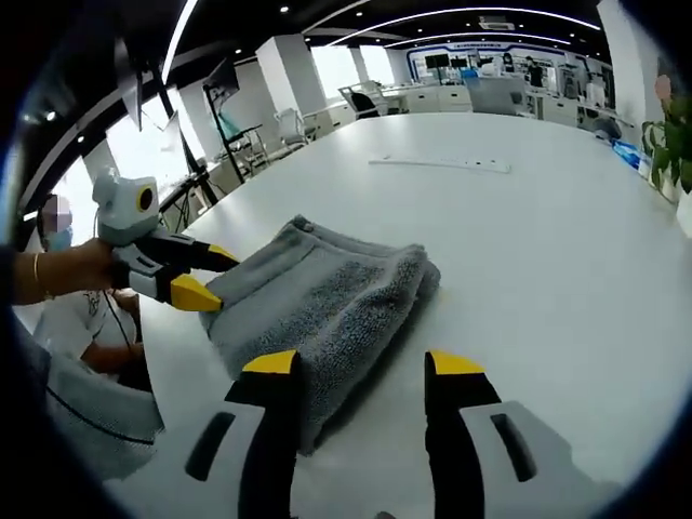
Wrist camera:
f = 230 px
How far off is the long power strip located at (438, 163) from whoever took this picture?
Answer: Its depth is about 389 millimetres.
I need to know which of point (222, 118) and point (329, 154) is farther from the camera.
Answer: It's point (222, 118).
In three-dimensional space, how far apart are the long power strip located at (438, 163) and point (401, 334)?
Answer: 341 millimetres
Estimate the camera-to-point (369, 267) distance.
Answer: I'd say 183 millimetres.
